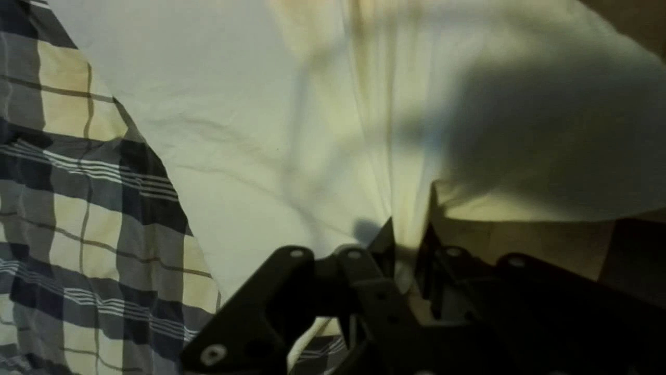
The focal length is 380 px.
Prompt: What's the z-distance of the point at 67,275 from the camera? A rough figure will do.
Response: 81 centimetres

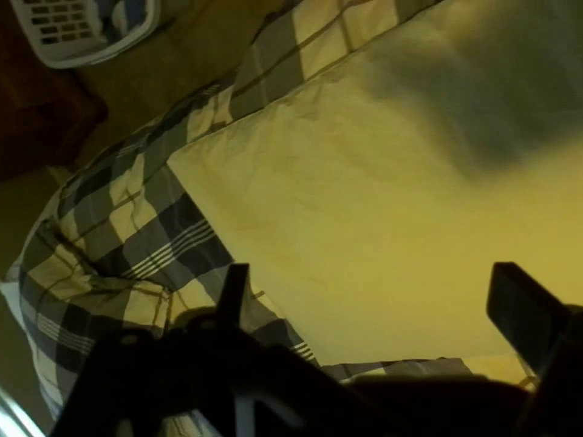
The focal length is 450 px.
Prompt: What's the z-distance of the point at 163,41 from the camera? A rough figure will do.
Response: 145 centimetres

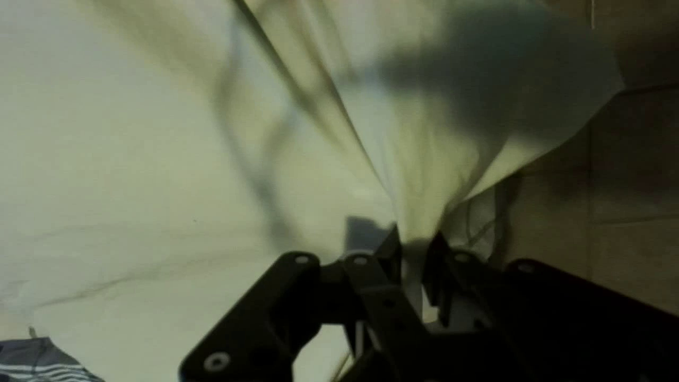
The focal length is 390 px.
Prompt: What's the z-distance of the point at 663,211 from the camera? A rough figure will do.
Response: 90 centimetres

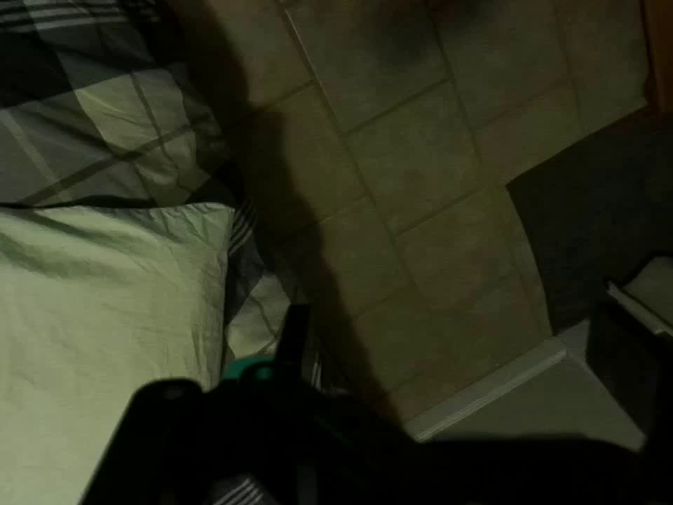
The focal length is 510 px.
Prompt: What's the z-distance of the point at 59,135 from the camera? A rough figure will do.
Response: 51 centimetres

